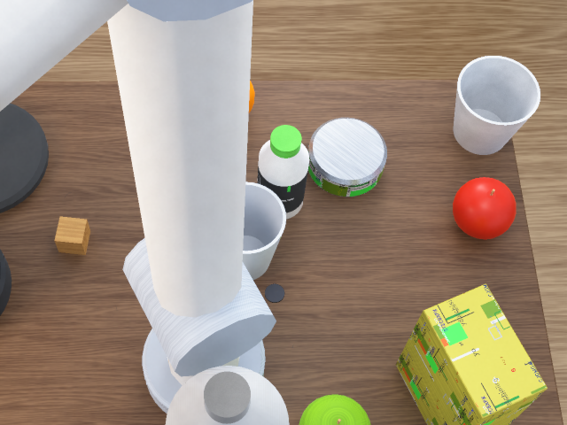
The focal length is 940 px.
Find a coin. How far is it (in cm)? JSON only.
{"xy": [275, 293], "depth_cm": 96.2}
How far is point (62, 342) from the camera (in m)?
0.929
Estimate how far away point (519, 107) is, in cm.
103.3
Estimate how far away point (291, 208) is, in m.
0.985
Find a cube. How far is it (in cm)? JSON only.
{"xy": [73, 235], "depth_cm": 95.1}
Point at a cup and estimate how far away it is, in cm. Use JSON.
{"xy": [493, 100], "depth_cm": 106.1}
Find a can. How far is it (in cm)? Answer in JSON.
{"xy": [346, 157], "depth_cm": 100.2}
